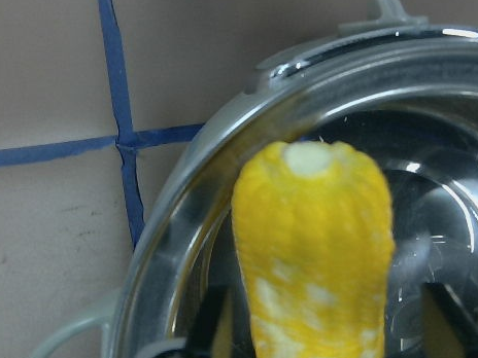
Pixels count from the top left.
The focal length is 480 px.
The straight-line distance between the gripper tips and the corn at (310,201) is 4.0 centimeters.
